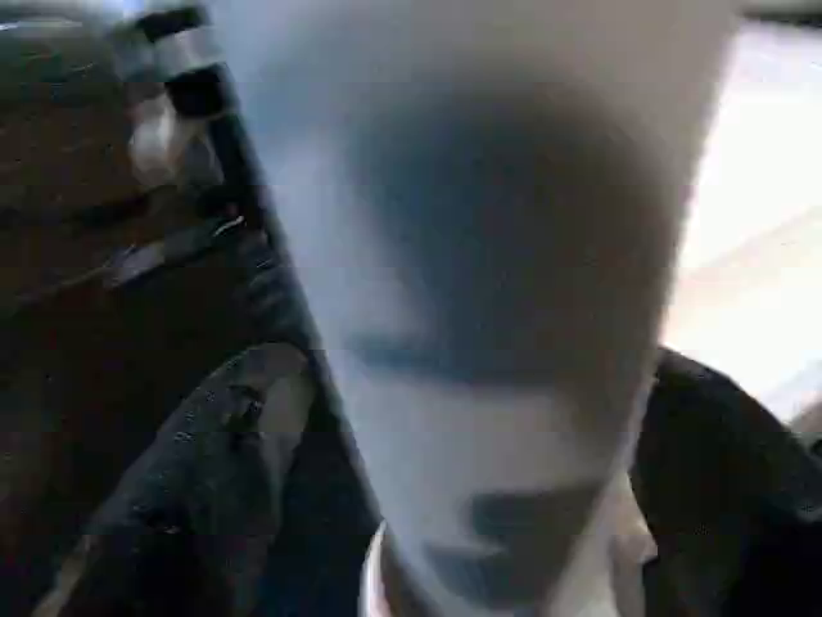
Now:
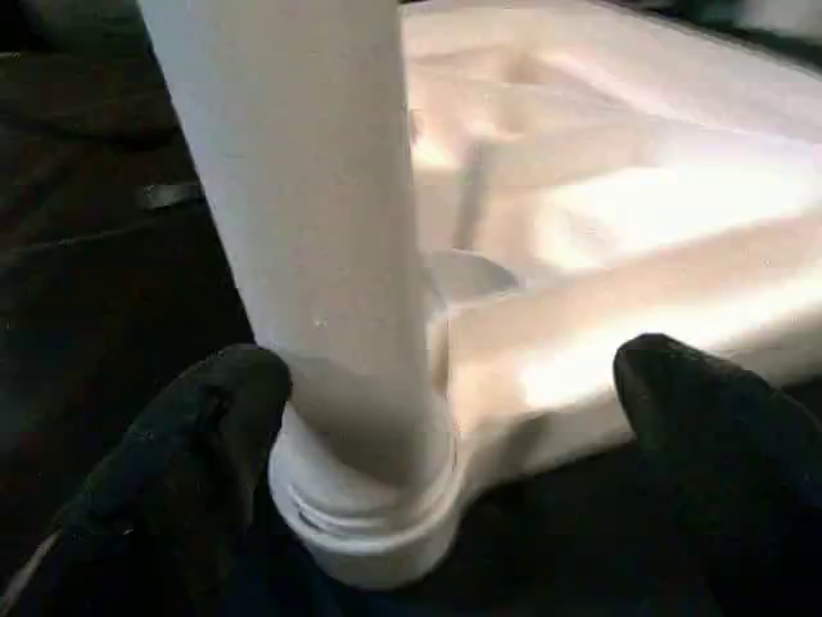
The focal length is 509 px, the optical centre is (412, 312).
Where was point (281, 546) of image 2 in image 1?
out of view
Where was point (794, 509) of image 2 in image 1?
on the gripper
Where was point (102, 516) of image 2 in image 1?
on the gripper
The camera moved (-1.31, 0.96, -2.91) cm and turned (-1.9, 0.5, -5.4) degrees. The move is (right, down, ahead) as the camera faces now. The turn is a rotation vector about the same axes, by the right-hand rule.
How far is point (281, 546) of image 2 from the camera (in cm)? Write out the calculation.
Match in image 1: out of view, so can't triangulate
Estimated depth ≈ 16.8 cm
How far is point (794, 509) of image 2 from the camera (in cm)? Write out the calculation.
Match in image 1: it moves with the camera, so can't triangulate
Estimated depth ≈ 6.0 cm
